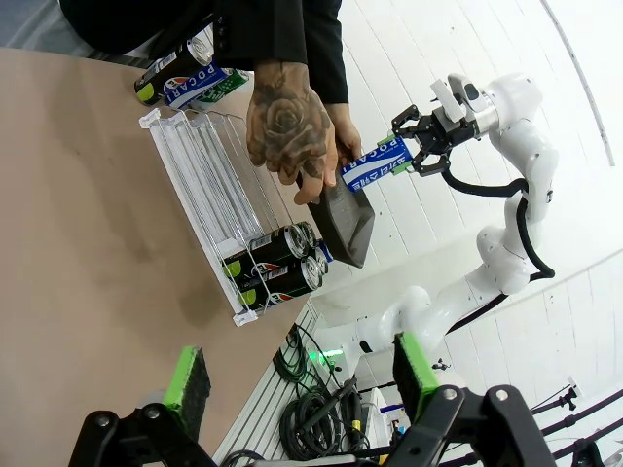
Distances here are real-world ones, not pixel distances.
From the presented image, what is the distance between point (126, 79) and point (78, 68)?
0.108m

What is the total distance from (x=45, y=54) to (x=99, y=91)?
11.2 cm

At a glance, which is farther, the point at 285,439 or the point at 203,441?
the point at 285,439

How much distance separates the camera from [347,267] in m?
2.277

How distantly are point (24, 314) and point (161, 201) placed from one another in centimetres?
28.1

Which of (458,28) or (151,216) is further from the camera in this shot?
(458,28)

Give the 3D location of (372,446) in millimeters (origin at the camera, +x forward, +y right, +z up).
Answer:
(1049, 211, -710)

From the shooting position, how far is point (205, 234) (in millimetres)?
561

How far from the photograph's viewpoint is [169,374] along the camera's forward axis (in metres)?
0.391

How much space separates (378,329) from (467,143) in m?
1.358

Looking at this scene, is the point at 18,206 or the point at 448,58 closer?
the point at 18,206

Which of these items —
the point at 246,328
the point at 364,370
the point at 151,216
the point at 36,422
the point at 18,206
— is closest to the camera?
the point at 36,422

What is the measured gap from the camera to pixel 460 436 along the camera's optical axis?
0.094 m

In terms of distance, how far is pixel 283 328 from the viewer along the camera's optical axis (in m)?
0.695

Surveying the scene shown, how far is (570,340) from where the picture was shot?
2.164 m

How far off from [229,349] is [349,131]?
488 millimetres

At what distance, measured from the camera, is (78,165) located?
36.6 cm

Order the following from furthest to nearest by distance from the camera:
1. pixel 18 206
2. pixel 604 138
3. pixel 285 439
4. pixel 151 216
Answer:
pixel 604 138 > pixel 285 439 > pixel 151 216 > pixel 18 206

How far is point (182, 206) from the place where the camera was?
538 mm

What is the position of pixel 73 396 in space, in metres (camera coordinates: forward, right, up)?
(0.262, -0.229, -0.153)

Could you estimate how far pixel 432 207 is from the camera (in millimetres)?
2024

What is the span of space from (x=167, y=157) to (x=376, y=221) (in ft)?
5.625

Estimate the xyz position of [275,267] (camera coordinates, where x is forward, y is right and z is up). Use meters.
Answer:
(0.541, -0.053, -0.045)
